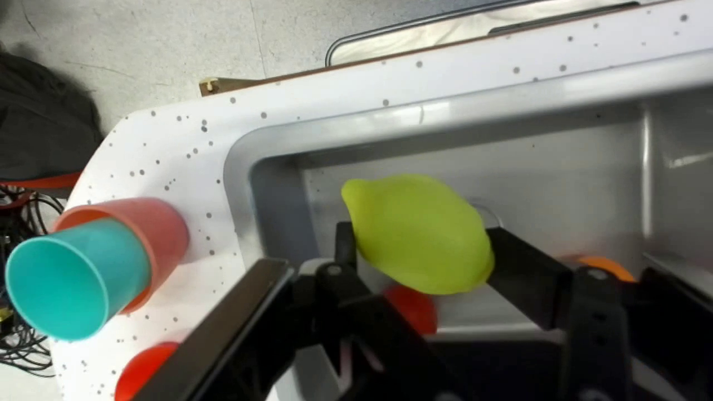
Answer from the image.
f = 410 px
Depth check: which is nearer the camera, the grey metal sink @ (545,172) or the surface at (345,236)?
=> surface at (345,236)
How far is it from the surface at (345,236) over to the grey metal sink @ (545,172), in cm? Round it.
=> 16
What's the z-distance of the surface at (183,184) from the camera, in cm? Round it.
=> 23
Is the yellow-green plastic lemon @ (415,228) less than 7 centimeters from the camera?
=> No.
